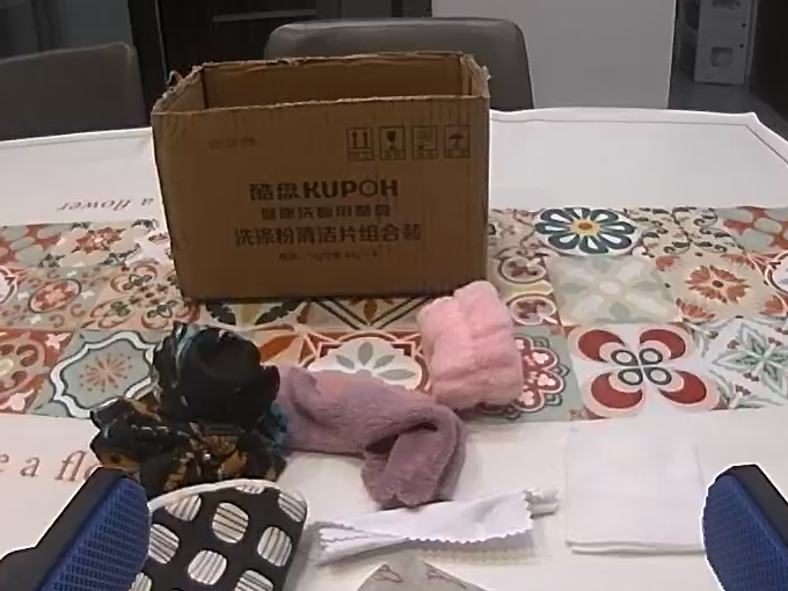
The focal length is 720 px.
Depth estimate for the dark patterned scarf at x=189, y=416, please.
36.6 centimeters
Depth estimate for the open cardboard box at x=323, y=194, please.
49.0 centimeters
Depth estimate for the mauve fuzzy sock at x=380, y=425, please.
37.7 centimeters
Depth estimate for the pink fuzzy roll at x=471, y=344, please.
41.0 centimeters
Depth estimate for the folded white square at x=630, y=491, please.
36.1 centimeters
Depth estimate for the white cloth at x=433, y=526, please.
33.7 centimeters
